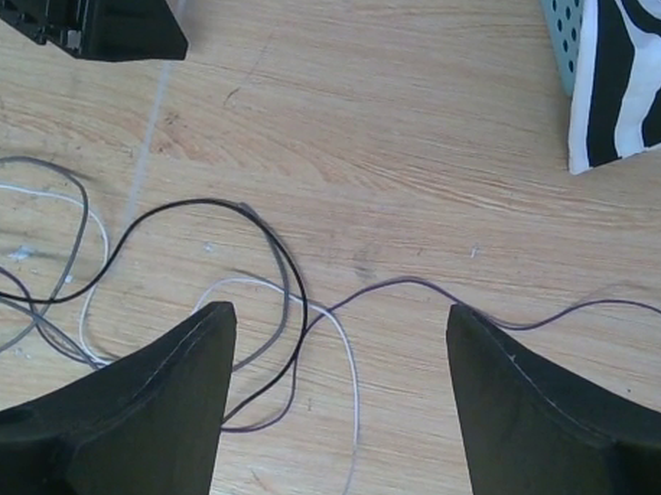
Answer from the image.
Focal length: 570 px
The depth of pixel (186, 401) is 10.6 centimeters.
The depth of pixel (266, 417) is 35.7 centimeters.
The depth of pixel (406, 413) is 35.6 centimeters.
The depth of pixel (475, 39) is 38.8 centimeters.
